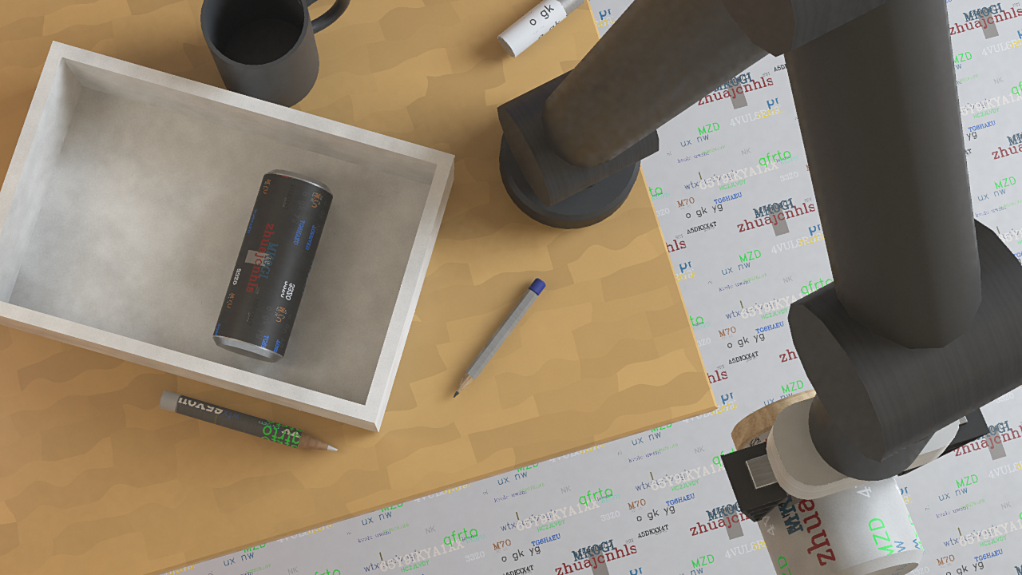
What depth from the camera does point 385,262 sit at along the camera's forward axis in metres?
1.275

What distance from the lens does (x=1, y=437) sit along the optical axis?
1.244 m

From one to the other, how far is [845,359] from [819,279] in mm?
1515

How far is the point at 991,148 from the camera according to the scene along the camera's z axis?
2.261 m

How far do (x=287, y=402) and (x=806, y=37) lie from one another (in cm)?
70.8

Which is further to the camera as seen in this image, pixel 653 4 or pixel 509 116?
pixel 509 116

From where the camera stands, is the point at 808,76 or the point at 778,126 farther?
the point at 778,126

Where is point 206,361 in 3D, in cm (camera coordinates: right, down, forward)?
(-21.2, 5.1, 118.5)

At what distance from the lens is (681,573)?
214.7 centimetres

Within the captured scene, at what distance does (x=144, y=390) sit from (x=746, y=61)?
2.142ft

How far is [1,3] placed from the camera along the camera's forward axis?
1.301 meters

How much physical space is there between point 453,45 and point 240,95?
0.182 m

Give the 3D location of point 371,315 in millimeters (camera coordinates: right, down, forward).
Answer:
(-104, 21, 1268)

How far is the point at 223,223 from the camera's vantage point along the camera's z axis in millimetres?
1276

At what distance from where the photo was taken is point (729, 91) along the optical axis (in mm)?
2260

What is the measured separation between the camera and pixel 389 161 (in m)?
1.250

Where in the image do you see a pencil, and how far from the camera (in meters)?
[501,334], 1.264 meters

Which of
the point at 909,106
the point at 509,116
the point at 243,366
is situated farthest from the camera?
the point at 243,366
